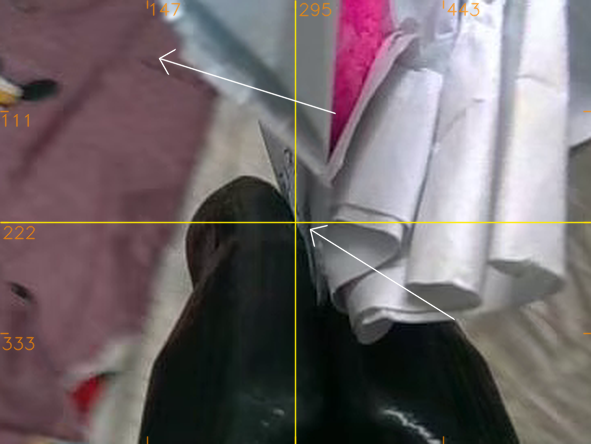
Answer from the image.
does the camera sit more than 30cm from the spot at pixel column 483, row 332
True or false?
True
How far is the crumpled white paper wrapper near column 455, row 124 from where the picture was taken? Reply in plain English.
It's about 6.7cm away.
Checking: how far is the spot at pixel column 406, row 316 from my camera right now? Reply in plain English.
Approximately 6.3cm.
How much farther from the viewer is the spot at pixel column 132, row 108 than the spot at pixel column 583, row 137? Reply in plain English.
Estimated 61.3cm.
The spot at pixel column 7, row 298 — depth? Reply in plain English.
Approximately 44.1cm.
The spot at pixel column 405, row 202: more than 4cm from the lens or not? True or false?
True
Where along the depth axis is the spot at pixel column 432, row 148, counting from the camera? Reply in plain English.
It's roughly 6.7cm from the lens.
